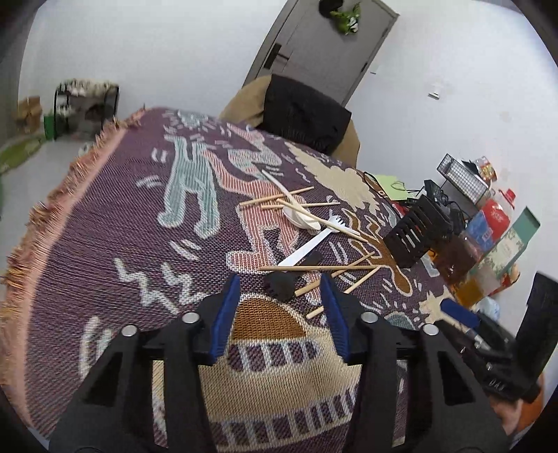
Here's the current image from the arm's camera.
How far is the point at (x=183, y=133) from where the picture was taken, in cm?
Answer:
35.7
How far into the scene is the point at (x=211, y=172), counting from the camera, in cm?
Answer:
30.0
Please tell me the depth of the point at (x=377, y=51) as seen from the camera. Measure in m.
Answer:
1.278
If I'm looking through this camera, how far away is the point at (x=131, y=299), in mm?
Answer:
132
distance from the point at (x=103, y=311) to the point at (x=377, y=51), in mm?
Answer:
2207
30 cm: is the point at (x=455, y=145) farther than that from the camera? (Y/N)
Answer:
Y
